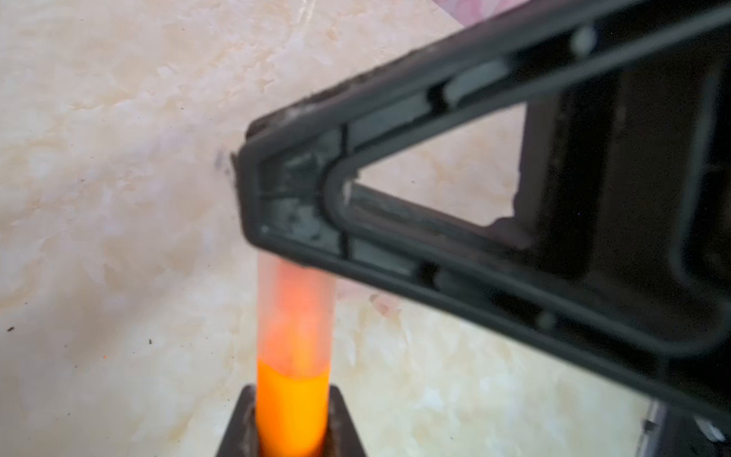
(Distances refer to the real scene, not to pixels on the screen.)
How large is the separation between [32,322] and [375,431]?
0.229m

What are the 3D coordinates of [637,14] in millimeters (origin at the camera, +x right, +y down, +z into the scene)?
(31, -24, 49)

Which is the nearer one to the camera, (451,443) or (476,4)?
(451,443)

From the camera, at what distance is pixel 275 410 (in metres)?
0.070

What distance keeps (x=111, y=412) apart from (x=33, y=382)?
1.87 inches

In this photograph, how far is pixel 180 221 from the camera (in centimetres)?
26.5

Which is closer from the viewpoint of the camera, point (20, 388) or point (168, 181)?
point (20, 388)

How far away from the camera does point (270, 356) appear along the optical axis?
6.9 cm

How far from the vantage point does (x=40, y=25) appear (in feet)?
0.934

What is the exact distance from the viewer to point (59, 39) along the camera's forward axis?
0.286 meters

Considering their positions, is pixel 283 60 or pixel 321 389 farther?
pixel 283 60

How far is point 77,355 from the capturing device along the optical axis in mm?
201

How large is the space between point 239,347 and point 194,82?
0.241 m

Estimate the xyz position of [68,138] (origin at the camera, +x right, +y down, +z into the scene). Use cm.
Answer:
(-24.0, -6.7, 25.2)

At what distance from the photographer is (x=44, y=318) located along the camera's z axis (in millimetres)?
199

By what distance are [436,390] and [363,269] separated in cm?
26.5

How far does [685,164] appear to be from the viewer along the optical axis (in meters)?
0.058
